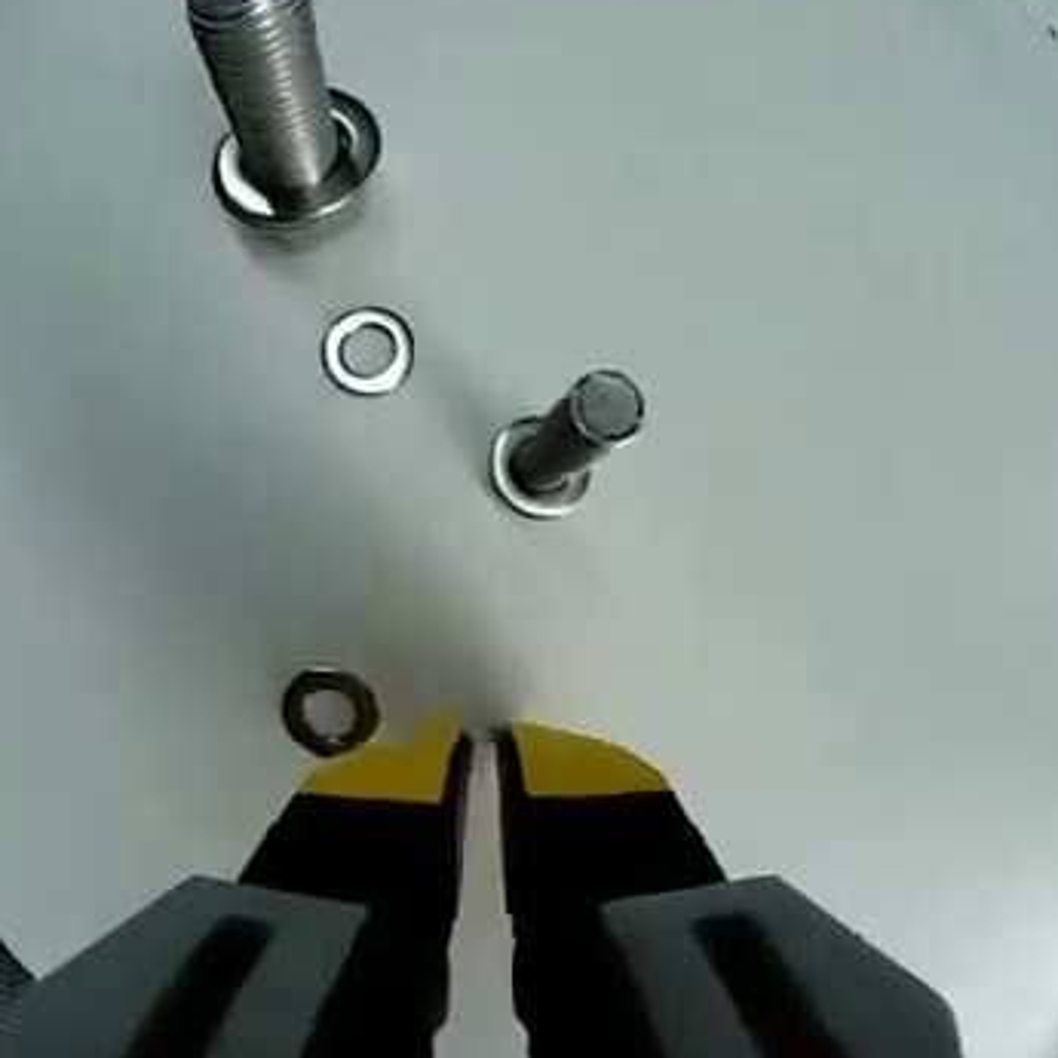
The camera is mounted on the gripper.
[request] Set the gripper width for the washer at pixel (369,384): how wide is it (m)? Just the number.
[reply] 0.021
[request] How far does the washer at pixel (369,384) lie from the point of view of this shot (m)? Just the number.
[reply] 0.148
